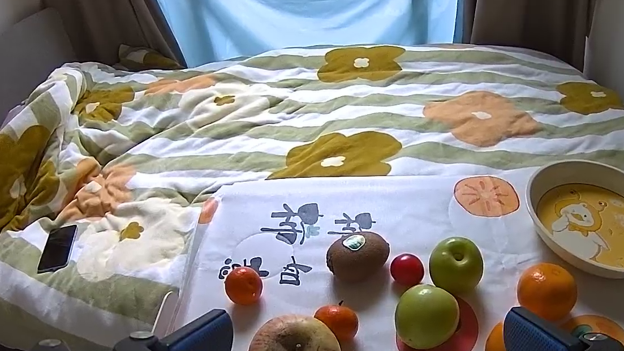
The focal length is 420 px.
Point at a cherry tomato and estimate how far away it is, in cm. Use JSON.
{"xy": [407, 269], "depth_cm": 39.7}
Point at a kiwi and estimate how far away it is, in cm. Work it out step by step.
Position in the image: (357, 256)
Edges: (332, 272), (383, 238)
Apparent span = sqrt((383 - 332)^2 + (272 - 238)^2) = 61 px
True span ≈ 6.0 cm
Distance = focal length * true span / apparent span = 420 * 6.0 / 61 = 41.3 cm
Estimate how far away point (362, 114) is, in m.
1.029
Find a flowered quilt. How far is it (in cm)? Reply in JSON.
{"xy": [319, 118], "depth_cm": 104.8}
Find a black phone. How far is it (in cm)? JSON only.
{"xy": [57, 248], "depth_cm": 70.3}
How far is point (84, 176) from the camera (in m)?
0.879
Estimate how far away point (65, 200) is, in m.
0.813
